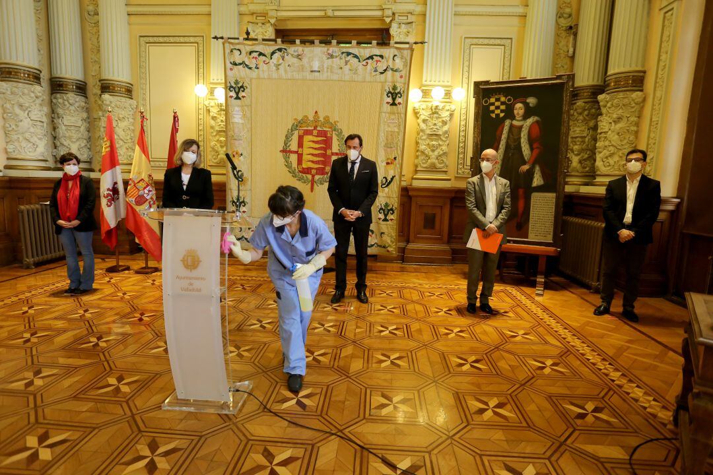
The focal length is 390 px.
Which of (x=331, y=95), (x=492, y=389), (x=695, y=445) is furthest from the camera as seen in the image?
(x=331, y=95)

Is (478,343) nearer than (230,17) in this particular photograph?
Yes

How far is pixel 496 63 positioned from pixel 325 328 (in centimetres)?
464

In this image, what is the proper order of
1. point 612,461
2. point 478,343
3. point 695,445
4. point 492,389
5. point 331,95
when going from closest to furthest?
point 695,445 → point 612,461 → point 492,389 → point 478,343 → point 331,95

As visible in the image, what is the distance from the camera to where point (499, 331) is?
320cm

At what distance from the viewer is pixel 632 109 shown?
4484 mm

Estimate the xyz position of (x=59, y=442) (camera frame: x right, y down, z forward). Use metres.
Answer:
(-1.32, 0.91, 1.73)

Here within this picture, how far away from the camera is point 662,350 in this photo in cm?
288

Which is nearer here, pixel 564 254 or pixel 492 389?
pixel 492 389

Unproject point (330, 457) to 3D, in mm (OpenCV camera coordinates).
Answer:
(-113, 953, 1681)

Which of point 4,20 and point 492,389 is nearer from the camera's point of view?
point 492,389

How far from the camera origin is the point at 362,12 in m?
5.62

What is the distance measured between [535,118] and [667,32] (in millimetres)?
1561

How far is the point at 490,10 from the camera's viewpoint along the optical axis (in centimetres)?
550

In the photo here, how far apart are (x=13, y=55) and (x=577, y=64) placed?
23.9 feet

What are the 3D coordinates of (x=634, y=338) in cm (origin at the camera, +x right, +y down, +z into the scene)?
(222, 81, 310)

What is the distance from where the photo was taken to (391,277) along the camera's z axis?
4887 mm

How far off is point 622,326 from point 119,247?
628cm

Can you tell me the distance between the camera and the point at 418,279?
190 inches

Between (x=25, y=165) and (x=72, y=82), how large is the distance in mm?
1390

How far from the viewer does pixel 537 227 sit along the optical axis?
442 centimetres

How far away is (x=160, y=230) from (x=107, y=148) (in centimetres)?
108

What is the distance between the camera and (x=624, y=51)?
450 centimetres
